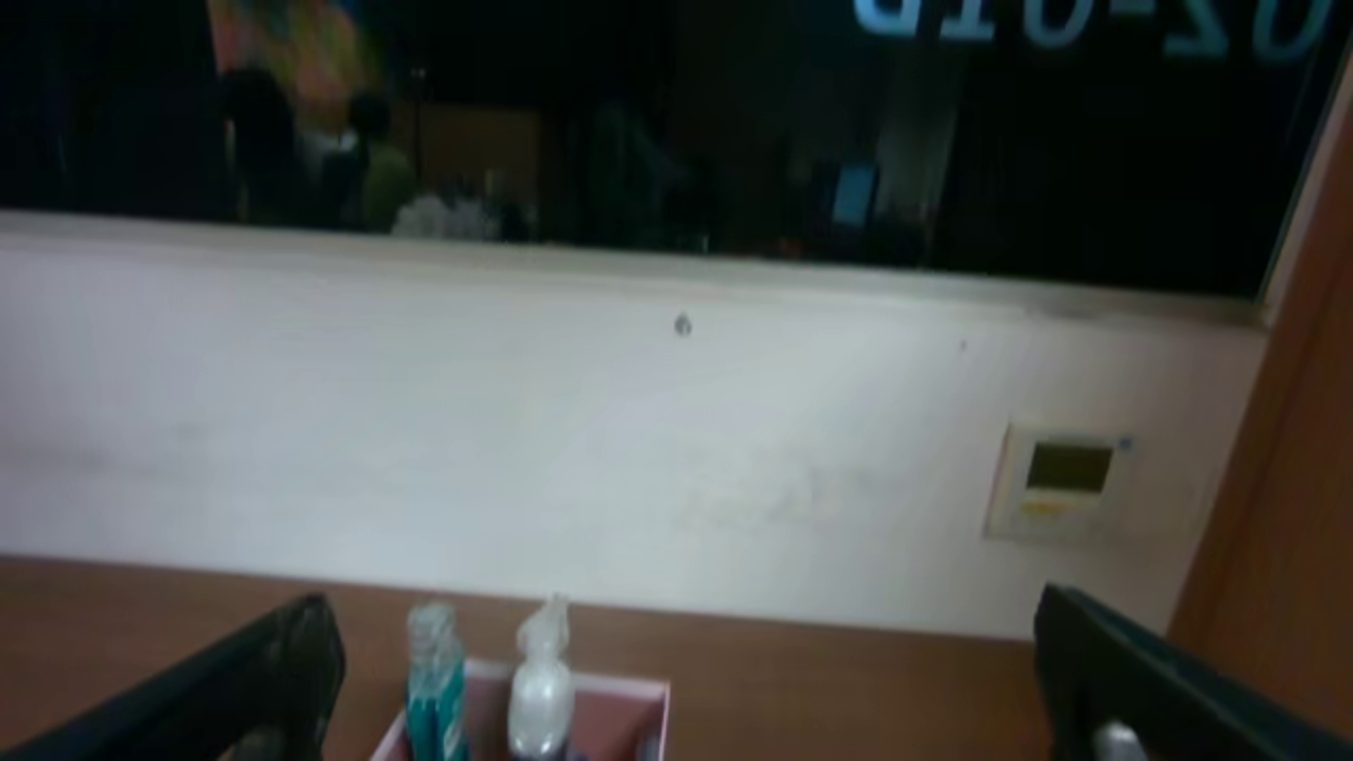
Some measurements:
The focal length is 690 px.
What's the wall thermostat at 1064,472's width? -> 13.3 centimeters
